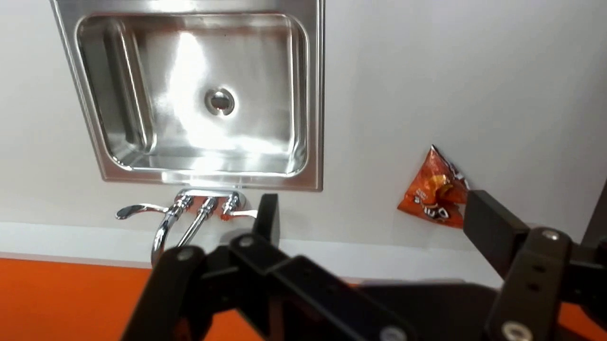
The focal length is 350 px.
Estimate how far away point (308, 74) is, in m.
0.61
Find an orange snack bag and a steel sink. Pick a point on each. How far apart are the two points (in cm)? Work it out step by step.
Orange snack bag: at (434, 191), depth ≈ 61.9 cm
Steel sink: at (316, 118), depth ≈ 64.5 cm
Difference in the image plane ≈ 25.0 cm
Depth difference = 64.5 − 61.9 = 2.6 cm
Total distance = √(difference in the image plane² + depth difference²) = √(25.0² + 2.6²) = 25.1 cm
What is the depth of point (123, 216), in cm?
66.3
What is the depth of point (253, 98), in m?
0.73
